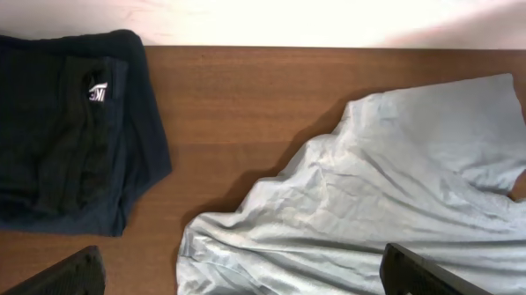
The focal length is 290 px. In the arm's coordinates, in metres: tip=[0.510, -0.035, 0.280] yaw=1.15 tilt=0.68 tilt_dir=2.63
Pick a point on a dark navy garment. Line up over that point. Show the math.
Dark navy garment: at (137, 145)
Going straight down, the gripper lands at: (225, 232)
Offset right in the picture ~ -0.118 m
Offset up in the picture ~ 0.108 m
Picture right, in the arm's axes = (cos(yaw), sin(yaw)) = (cos(1.15), sin(1.15)) = (0.408, 0.913)
Picture up, in the arm's axes = (-sin(yaw), cos(yaw)) = (-0.913, 0.408)
Move = offset right * picture right + offset up * picture up = -0.118 * (0.408, 0.913) + 0.108 * (-0.913, 0.408) = (-0.147, -0.064) m
Goal = tip + move = (0.510, -0.035) + (-0.147, -0.064) = (0.363, -0.099) m
Distance to move = sqrt((-0.147)**2 + (-0.064)**2) = 0.160 m
Lined up to begin with (within 0.02 m)? 0.160 >= 0.02, so no
